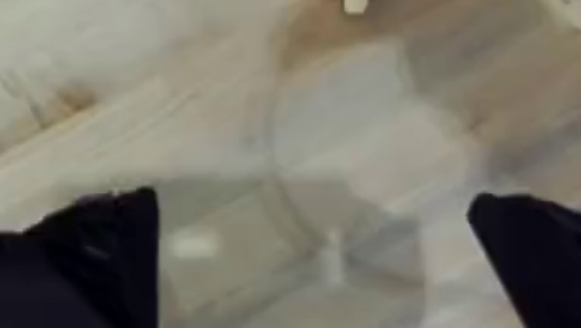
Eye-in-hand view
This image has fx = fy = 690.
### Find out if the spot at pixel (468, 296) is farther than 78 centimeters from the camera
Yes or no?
No.

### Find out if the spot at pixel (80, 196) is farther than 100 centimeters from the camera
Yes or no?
No.

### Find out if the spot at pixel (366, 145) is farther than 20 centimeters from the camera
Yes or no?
Yes.

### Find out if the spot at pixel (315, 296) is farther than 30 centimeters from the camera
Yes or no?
Yes.

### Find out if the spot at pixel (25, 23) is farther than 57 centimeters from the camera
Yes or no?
No.

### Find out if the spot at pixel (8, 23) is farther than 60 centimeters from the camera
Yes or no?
No.

